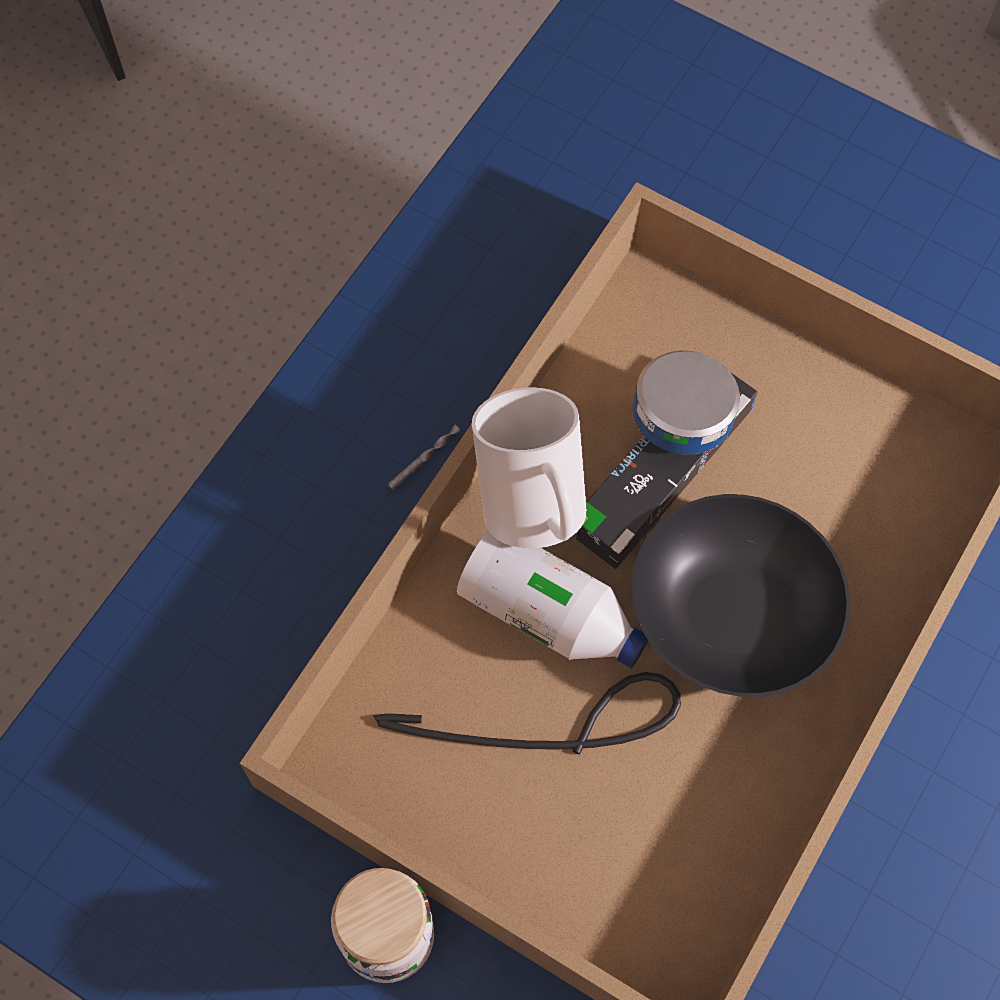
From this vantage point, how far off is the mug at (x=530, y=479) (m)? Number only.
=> 1.25
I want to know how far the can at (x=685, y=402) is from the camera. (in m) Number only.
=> 1.34
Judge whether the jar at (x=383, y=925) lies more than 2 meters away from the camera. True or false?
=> False.
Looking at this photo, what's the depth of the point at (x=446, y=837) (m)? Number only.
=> 1.28
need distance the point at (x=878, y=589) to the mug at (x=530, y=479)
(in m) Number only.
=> 0.32
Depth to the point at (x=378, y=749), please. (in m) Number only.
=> 1.30
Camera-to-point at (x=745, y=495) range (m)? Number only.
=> 1.34
